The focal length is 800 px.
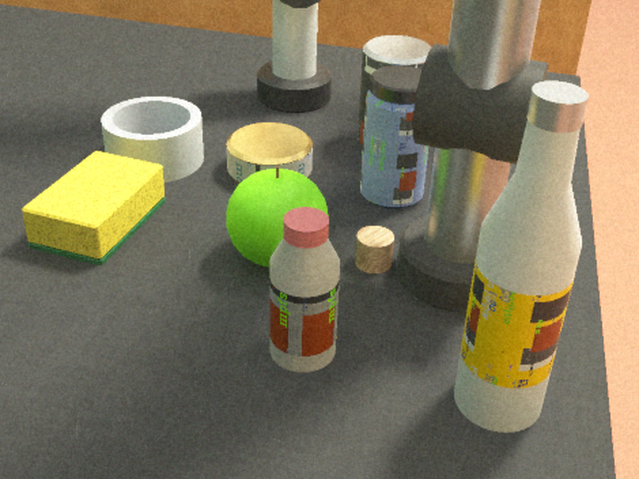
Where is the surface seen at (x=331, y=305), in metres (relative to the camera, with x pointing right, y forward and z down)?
(0.008, 0.549, 0.045)

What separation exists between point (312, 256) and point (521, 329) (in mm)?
141

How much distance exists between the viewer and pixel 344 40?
49.30 inches

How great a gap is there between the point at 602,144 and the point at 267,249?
1.844 metres

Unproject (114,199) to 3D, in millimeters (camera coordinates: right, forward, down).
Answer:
(-173, 678, -34)

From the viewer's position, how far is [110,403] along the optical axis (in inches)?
21.41

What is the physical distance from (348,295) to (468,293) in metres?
0.096

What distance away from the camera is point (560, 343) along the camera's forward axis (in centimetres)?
60.4

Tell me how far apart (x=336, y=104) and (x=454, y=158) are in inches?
15.10

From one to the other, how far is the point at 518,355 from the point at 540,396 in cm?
5.0

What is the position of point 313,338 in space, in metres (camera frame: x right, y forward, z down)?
(-0.004, 0.555, 0.068)

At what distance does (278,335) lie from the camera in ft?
1.846

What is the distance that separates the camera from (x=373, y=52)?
0.787m

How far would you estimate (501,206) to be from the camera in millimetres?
462

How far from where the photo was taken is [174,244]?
69.6cm

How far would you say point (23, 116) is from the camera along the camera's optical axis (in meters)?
0.888

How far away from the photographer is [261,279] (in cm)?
65.9
